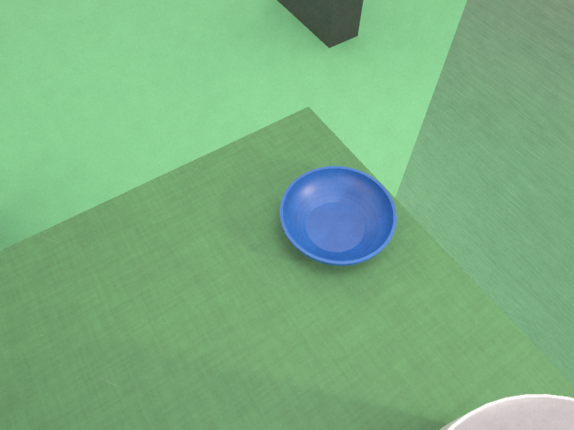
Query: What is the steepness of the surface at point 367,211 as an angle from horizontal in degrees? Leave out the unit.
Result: 34
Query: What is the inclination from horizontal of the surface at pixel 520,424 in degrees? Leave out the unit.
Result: 86
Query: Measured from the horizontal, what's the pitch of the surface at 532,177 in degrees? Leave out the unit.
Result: 90
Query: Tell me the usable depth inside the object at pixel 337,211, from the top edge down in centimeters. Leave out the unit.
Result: 3.5
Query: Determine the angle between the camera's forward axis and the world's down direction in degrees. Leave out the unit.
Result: 33
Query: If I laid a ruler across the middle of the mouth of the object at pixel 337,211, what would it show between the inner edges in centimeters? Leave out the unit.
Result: 13.4
